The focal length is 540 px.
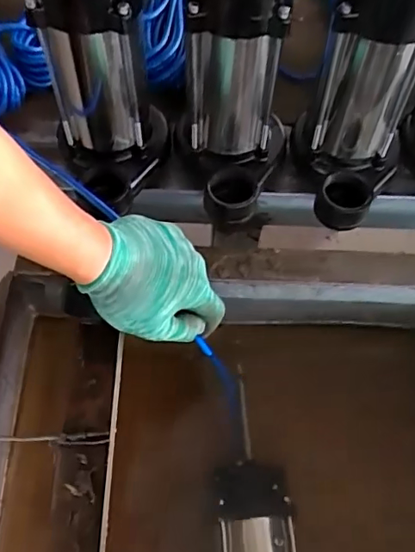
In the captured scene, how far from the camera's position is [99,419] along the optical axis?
48.0cm

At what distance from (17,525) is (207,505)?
287 millimetres

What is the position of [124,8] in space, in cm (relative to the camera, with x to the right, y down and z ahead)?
(-6.8, -21.8, 46.6)

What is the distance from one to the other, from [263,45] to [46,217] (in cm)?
25.3

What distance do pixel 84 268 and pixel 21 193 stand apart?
0.257 feet

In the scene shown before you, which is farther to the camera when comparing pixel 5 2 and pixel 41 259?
pixel 5 2

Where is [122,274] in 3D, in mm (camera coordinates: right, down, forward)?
(-71, 0, 453)

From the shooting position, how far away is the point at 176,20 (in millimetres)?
783

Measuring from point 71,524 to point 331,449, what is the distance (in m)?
0.312

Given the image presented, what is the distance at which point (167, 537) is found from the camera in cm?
54.6

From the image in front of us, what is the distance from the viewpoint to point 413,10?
0.460 metres

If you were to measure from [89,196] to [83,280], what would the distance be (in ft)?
0.418

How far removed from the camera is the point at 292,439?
0.609 meters

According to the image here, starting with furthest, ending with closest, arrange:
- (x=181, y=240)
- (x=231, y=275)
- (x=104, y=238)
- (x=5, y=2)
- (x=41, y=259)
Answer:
(x=5, y=2)
(x=231, y=275)
(x=181, y=240)
(x=104, y=238)
(x=41, y=259)

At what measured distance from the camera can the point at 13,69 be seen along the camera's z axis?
2.148ft

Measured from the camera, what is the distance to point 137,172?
59.3cm

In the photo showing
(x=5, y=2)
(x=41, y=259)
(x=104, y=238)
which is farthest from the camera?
(x=5, y=2)

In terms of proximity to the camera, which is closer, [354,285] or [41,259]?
[41,259]

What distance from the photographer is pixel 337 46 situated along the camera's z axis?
1.650ft

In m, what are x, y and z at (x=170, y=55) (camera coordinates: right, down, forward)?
(-0.044, -0.261, 0.671)

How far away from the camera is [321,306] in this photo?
600 millimetres

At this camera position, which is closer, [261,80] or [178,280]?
[178,280]

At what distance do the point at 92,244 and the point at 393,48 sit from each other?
1.011 ft
